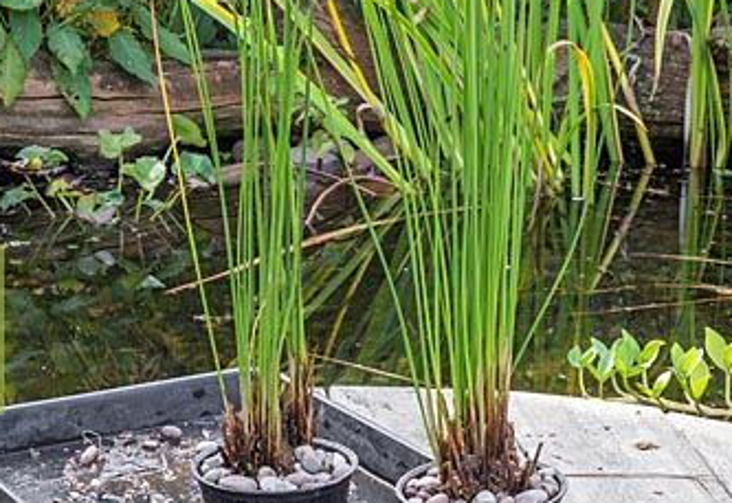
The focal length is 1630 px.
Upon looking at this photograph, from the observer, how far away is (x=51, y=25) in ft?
14.7

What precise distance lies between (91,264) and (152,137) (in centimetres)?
98

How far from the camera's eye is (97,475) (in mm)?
1913

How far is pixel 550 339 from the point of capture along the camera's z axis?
3159 mm

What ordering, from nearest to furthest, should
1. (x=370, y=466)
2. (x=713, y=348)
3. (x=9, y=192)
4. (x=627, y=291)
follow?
(x=370, y=466) → (x=713, y=348) → (x=627, y=291) → (x=9, y=192)

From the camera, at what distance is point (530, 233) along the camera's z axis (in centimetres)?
385

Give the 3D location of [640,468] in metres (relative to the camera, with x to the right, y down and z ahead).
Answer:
(0.35, 0.28, 2.09)

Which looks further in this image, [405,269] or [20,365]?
[405,269]

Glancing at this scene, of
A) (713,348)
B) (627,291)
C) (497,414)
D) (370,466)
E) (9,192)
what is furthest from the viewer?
(9,192)

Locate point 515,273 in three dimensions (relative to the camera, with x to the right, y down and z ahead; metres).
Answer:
(0.14, 0.02, 1.55)

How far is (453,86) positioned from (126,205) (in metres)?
2.81

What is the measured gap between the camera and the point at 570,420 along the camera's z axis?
2.25 metres

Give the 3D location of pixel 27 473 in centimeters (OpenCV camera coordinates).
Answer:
(-40, 26, 193)

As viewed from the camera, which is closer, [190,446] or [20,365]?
[190,446]

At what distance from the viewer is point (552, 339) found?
3.16 m

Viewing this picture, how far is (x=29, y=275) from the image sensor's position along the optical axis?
3.60 metres

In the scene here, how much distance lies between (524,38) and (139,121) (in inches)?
126

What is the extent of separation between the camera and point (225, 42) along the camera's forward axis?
522 centimetres

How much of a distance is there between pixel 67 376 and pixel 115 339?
24 centimetres

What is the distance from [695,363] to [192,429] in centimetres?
92

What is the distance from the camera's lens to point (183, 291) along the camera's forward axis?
3467 millimetres

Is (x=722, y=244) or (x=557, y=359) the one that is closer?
(x=557, y=359)

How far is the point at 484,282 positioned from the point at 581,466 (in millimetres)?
643
